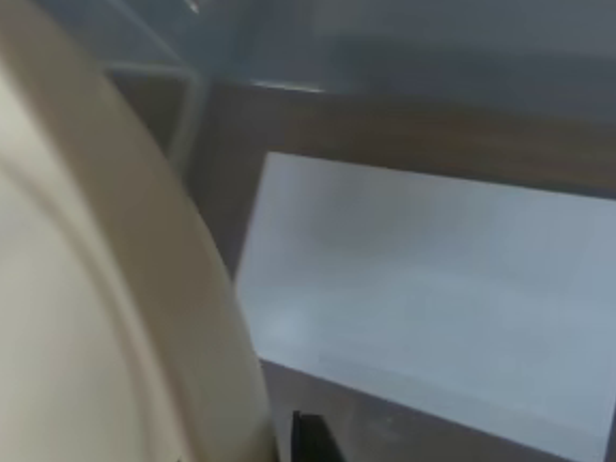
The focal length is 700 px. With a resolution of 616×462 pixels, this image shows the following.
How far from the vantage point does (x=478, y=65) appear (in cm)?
23.0

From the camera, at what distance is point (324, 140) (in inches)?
9.80

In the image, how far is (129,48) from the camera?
28.2cm

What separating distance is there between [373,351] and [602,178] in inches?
3.37

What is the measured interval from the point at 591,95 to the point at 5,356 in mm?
177

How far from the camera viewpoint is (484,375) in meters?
0.21

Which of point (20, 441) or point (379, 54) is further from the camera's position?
point (379, 54)

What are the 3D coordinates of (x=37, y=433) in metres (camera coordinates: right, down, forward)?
(-0.053, 0.040, 0.133)

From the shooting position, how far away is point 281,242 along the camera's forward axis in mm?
249

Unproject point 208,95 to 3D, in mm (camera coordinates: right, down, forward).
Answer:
(-40, -55, 276)

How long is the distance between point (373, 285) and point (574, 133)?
7.7 centimetres

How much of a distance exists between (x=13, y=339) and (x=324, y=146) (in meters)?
0.14

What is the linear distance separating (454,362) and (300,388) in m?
0.05

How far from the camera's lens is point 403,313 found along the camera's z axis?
0.23 m

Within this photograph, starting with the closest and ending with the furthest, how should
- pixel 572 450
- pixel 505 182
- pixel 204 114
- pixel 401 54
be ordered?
pixel 572 450, pixel 505 182, pixel 401 54, pixel 204 114

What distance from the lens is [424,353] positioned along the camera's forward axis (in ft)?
0.72

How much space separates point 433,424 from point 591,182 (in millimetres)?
85

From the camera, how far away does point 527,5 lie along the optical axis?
0.23 m

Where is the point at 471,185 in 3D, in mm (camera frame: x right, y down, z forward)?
(51, -15, 223)

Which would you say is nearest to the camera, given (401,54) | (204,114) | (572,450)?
(572,450)

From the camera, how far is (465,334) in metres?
0.21

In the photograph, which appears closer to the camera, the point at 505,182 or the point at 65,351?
the point at 65,351

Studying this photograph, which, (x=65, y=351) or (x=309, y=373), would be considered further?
(x=309, y=373)
